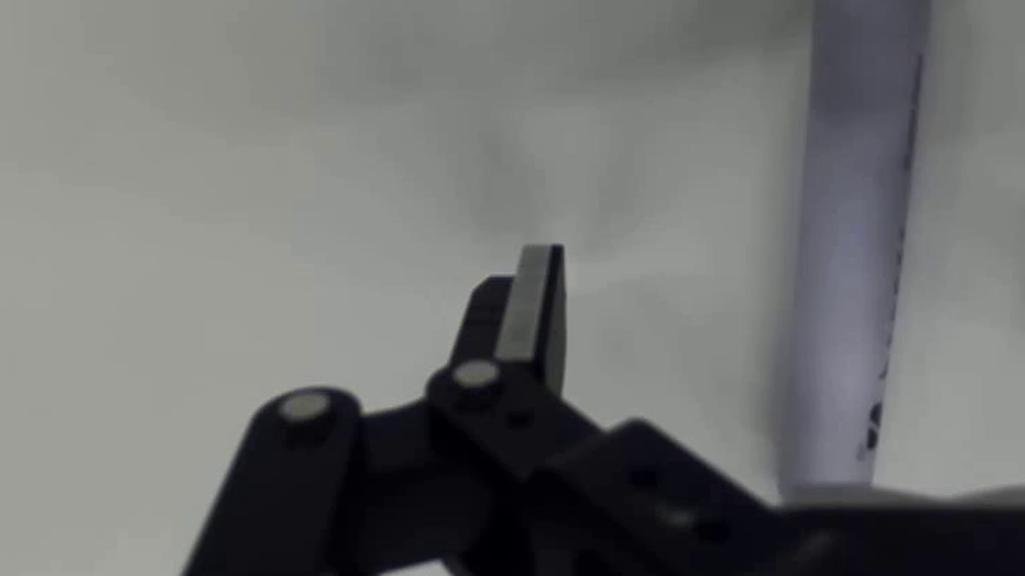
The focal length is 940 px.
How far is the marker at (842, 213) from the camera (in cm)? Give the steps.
Actual size ~ 1.7 cm
Opposite edges: (796, 209), (907, 220)
Size in pixels = sqrt((907 - 796)**2 + (220 - 209)**2) = 112 px
Depth = focal length * actual size / size in pixels = 940 * 1.7 / 112 = 14.3 cm
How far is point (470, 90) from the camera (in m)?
0.162
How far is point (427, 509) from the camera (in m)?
0.110
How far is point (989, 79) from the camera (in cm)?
15.4
